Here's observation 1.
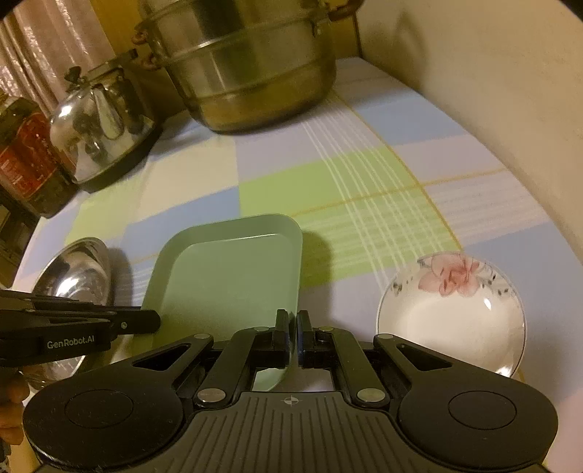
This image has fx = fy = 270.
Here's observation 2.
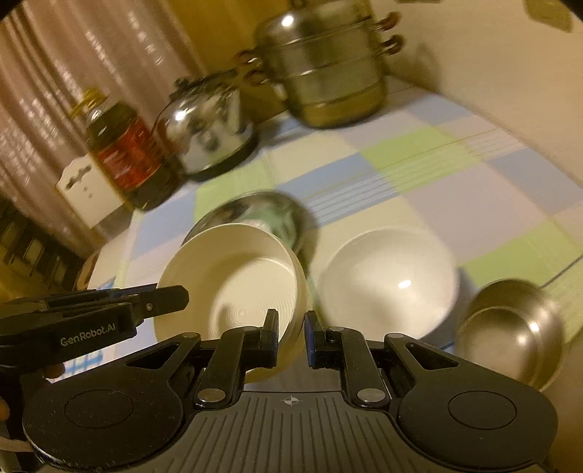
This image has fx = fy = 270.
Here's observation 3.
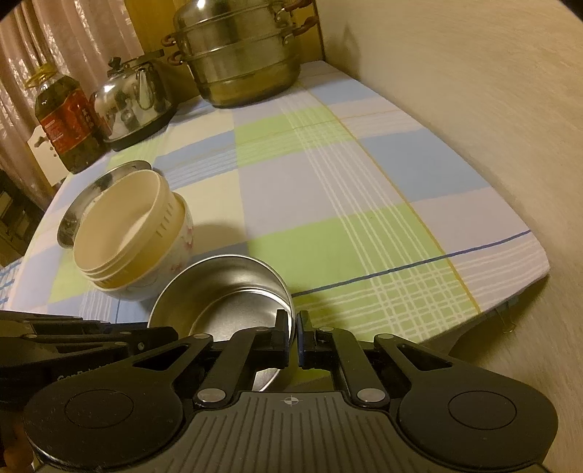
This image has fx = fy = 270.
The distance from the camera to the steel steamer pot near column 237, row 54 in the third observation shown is 44 centimeters.
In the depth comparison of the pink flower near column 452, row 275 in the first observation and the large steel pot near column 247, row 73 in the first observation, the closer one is the pink flower.
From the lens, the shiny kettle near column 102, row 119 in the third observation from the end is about 32 centimeters away.
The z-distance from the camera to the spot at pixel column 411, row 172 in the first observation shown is 25 centimeters.
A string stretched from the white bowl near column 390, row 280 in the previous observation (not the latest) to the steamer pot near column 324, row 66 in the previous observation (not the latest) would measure 44 centimeters.
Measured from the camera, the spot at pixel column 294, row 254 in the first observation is 19 centimeters away.
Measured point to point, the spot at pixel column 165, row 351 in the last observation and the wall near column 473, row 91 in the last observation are 38 centimeters apart.
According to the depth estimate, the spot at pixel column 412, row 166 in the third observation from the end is 25 centimeters from the camera.
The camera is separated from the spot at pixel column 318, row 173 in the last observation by 33 centimeters.
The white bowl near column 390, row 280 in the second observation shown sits 26 centimeters from the camera.
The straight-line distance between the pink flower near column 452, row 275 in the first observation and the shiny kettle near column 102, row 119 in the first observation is 49 centimeters.
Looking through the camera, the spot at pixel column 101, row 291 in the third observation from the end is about 24 centimeters away.
